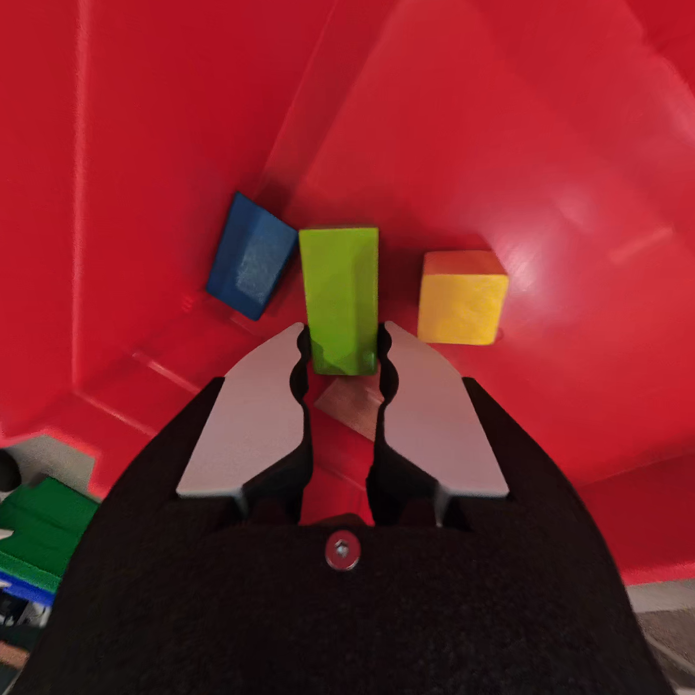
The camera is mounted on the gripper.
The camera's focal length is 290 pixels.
In the depth comparison of the blue block at 252,259 and the red bin at 150,150, the closer one is the red bin.
The distance from the camera to the upright green block at 338,286 is 4.5 in.
The yellow cube at 460,300 is at a depth of 4.3 in.
Comparing point 51,223 with point 468,272, the object at greater depth is point 468,272.
Point 233,499 appears at a camera distance of 2.4 in.
Going straight from the red bin at 150,150 to the upright green block at 338,286 covers 2.6 in.
Comparing point 406,14 with point 522,418, the object at greater depth is point 522,418.
A straight line from point 233,499 to the blue block at 252,259 would be 3.9 in long.
